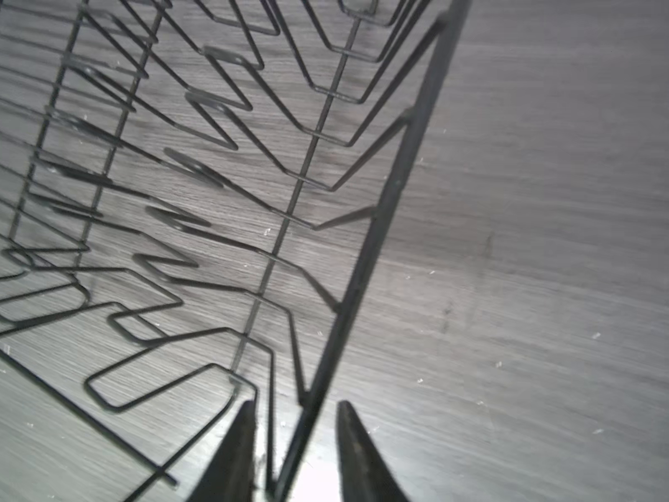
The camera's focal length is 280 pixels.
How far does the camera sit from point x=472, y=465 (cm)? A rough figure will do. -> around 17 cm
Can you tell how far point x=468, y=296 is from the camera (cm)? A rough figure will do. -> around 18 cm
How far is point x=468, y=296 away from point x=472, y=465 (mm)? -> around 89 mm
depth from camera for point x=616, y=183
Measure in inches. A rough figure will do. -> around 7 in
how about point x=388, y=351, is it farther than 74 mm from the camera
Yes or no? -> yes
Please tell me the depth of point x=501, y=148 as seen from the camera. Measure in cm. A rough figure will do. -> around 18 cm
